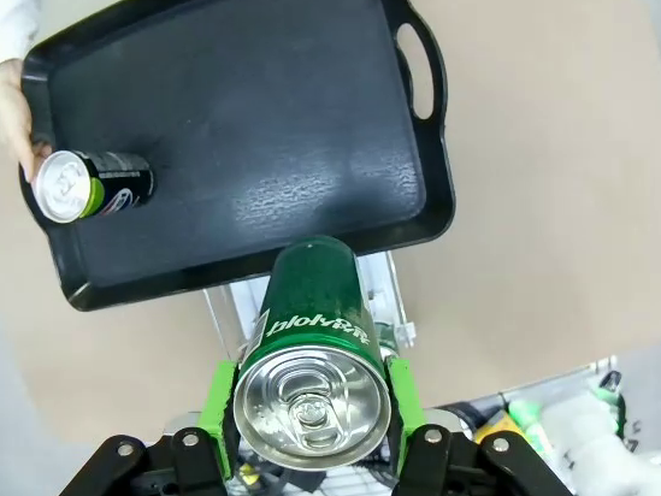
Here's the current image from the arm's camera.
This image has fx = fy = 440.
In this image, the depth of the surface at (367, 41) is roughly 0.365 metres.
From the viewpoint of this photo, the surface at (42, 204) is 0.279 metres away.
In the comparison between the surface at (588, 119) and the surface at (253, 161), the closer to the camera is the surface at (253, 161).
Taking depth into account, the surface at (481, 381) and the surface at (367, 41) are 0.477 metres apart.
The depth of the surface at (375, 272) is 0.563 metres.
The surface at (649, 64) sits 0.483 metres from the camera.
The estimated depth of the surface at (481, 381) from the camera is 0.590 metres.
